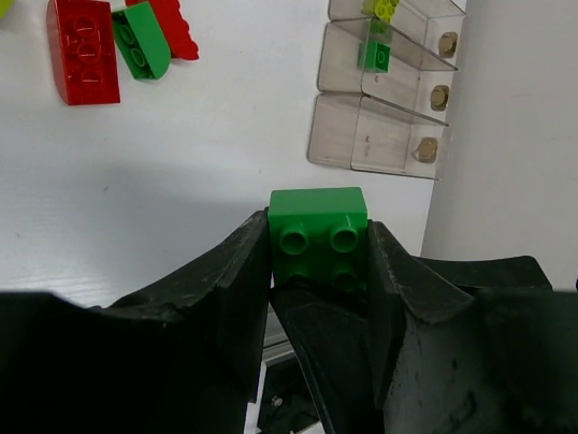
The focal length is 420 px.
Was the camera aimed too far right to have the yellow-green lego at (380, 0) centred? Answer: no
The arm nudges the dark green lego at (318, 230) directly toward the curved red lego at (164, 10). In which image direction does the dark green lego at (318, 230) move, left or right? Answer: left
To widen the gap between the curved red lego at (164, 10) and the dark green lego at (318, 230), which way in the picture should the curved red lego at (164, 10) be slid, right or left? Answer: left
After a left-right mirror of this image, would the yellow-green lego at (380, 0) sit in the right or left half? Answer: left
For a loop over y counting down from height-1 in top-left-origin pixel coordinates, which is reached first, the dark green lego at (318, 230) or the yellow-green lego at (380, 0)? Answer: the dark green lego
